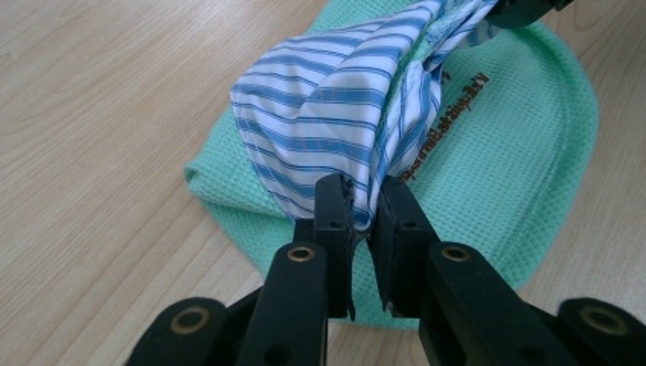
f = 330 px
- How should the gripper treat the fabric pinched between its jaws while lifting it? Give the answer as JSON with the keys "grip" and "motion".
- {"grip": "firm enough to stop the fabric slipping, without tearing it", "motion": "lift slowly and smoothly so it does not snag"}
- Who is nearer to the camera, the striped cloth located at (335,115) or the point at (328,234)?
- The point at (328,234) is closest.
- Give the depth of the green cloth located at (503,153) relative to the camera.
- I'd say 0.158 m.
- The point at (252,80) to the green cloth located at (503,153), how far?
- That's roughly 0.121 m.
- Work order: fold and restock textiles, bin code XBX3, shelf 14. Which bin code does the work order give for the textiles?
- The work order gives bin code XBX3.
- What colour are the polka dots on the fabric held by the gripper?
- The held fabric has no polka dots; it has blue and white stripes.
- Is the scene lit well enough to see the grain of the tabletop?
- Yes, the light is bright enough for the grain to show.
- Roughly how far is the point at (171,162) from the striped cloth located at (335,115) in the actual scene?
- approx 0.105 m
